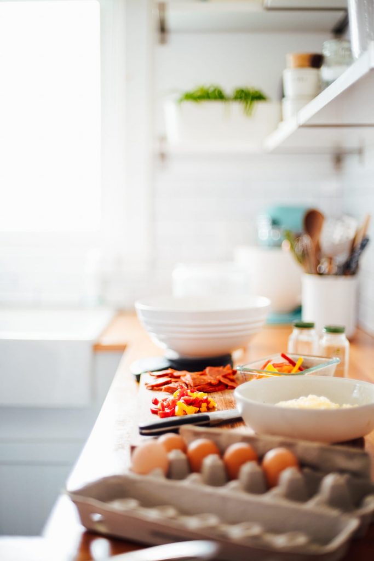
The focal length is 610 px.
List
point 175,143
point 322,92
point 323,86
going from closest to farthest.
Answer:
point 322,92, point 323,86, point 175,143

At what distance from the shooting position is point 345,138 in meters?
1.88

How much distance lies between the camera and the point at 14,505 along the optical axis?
2.08 meters

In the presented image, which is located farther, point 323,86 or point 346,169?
point 346,169

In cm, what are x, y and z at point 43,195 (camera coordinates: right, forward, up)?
(-60, 254, 35)

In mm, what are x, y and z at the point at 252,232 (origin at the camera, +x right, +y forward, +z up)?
(261, 2447, 192)

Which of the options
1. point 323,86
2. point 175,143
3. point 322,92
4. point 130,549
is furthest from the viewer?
point 175,143

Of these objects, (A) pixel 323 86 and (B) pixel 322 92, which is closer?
(B) pixel 322 92

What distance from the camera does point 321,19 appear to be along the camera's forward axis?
2215mm

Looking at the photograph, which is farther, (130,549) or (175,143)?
(175,143)

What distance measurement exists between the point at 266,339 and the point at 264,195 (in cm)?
77

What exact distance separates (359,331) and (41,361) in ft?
3.49

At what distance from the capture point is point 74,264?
8.20ft

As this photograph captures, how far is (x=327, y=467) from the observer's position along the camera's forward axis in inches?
29.2

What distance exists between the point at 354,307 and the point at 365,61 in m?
1.03

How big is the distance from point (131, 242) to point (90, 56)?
2.53 ft

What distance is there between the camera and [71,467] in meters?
2.08

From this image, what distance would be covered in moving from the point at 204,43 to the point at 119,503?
2.10m

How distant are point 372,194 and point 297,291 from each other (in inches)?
16.0

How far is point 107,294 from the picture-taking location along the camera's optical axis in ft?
8.15

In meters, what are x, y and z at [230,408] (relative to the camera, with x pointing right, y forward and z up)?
(0.08, 1.15, -0.24)

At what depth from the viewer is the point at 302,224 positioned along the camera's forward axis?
2.11m

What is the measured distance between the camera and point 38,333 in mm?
2283
